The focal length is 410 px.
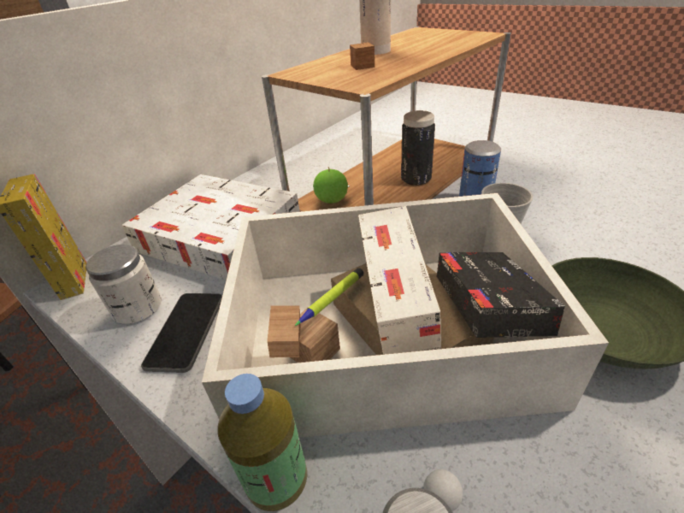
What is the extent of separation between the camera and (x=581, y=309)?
43.6 centimetres

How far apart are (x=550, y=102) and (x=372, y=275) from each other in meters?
1.12

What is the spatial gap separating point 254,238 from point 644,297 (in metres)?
0.57

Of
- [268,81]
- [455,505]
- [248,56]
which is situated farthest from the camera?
[248,56]

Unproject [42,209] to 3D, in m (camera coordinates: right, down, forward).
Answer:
(-0.470, -0.073, 0.640)

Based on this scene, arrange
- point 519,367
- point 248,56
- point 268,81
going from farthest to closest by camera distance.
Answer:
point 248,56
point 268,81
point 519,367

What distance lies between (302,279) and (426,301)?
289 mm

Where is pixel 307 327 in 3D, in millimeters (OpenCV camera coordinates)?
(-45, 93, 530)

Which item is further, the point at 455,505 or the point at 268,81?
the point at 268,81

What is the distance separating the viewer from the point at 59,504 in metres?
1.15

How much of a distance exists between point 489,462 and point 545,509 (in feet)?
0.20

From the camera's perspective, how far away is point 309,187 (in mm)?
947

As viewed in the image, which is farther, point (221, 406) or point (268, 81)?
point (268, 81)

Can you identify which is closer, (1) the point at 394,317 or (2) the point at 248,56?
(1) the point at 394,317

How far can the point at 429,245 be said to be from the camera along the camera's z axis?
0.68 metres

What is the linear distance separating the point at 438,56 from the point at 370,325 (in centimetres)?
50.7

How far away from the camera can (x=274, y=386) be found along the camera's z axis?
408 mm

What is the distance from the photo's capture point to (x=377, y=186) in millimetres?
901

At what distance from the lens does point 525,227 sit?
76.2 centimetres

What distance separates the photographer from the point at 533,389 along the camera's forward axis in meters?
0.44

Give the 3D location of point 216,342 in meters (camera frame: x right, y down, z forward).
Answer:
(-0.134, 0.092, 0.436)

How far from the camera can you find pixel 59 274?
0.67 metres

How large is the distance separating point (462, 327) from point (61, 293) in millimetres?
648
